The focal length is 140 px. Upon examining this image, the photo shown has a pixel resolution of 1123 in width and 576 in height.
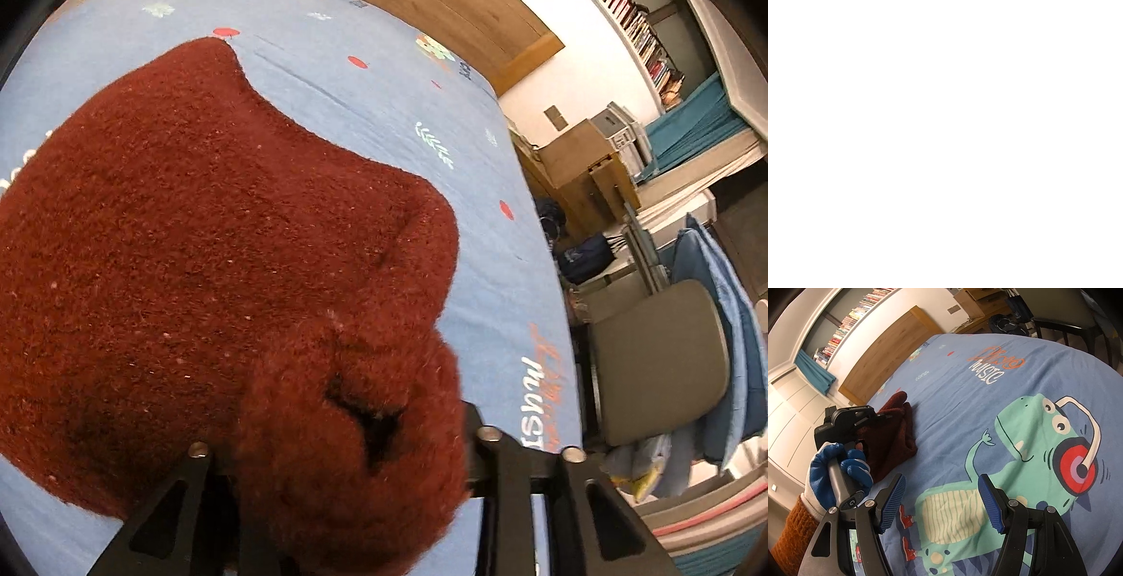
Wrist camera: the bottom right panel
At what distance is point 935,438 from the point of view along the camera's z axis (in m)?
0.264

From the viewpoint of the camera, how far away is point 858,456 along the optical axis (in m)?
0.171

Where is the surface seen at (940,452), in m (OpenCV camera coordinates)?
(-0.004, 0.023, 0.235)

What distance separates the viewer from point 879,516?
2.56 inches

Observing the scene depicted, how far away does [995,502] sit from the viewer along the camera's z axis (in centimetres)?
7.7

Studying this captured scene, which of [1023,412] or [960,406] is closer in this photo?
[1023,412]

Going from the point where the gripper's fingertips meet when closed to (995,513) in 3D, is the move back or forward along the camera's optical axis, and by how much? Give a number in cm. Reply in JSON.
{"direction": "back", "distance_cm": 5.6}

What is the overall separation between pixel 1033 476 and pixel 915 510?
7.13 inches

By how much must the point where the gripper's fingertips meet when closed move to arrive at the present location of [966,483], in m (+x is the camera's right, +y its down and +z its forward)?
(0.031, 0.021, 0.043)

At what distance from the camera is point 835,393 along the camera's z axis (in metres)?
1.496

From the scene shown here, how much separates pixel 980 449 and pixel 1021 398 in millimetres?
100

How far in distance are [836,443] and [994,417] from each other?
24.0 centimetres

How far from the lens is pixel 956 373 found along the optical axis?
1.201 feet

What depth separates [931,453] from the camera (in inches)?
9.78

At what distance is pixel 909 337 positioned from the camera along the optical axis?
1.262m

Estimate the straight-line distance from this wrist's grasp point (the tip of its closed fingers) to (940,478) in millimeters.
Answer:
79

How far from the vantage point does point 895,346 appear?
130.0 cm

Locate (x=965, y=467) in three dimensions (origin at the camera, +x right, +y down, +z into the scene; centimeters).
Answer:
(3.2, 3.8, 18.7)

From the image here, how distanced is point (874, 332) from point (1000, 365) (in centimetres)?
173.8

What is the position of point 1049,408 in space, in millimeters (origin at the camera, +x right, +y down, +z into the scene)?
(143, -41, 141)

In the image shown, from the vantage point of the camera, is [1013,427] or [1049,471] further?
[1013,427]

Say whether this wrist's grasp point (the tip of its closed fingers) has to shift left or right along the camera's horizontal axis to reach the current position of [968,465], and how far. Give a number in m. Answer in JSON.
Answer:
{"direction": "right", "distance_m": 0.035}

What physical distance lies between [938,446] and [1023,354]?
0.280 metres

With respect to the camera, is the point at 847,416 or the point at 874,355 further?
the point at 874,355

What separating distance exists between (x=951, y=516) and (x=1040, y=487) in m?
0.116

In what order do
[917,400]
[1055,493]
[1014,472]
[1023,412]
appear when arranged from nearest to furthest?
[1055,493]
[1014,472]
[1023,412]
[917,400]

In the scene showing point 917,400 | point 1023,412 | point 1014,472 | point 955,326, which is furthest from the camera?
point 955,326
